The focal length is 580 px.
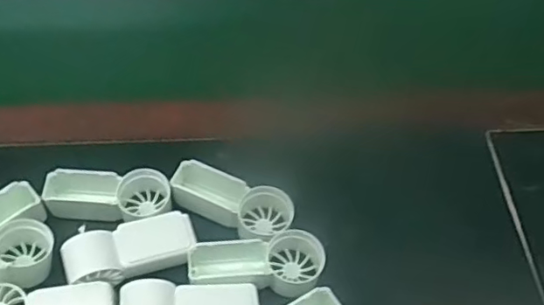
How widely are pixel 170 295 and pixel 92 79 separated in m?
0.344

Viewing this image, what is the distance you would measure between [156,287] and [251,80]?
0.368m

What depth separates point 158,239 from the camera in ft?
1.328

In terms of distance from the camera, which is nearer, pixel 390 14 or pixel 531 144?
pixel 531 144

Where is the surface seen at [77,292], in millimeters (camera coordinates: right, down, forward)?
(-130, 93, 371)

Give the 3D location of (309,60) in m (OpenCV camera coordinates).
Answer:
(0.042, -0.108, 0.697)

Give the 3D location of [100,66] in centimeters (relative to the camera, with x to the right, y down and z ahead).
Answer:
(-19.4, -9.7, 64.1)

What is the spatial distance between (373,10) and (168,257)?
42.7cm

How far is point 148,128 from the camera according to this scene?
0.507m

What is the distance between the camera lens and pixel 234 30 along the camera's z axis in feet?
2.282

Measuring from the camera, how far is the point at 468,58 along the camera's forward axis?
0.650 metres

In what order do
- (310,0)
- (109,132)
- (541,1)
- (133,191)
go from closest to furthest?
(133,191), (109,132), (541,1), (310,0)

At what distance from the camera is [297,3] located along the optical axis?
27.81 inches

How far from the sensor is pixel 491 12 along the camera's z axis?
2.144 feet

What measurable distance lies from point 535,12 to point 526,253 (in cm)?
29.5

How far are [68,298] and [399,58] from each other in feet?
1.519

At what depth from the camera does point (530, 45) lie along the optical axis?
24.54 inches

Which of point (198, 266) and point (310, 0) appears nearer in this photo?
point (198, 266)

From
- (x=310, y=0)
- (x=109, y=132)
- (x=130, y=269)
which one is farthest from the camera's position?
(x=310, y=0)

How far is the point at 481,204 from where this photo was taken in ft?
1.566

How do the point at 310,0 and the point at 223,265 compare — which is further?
the point at 310,0

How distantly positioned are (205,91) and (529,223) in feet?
1.249

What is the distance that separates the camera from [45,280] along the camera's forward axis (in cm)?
39.0
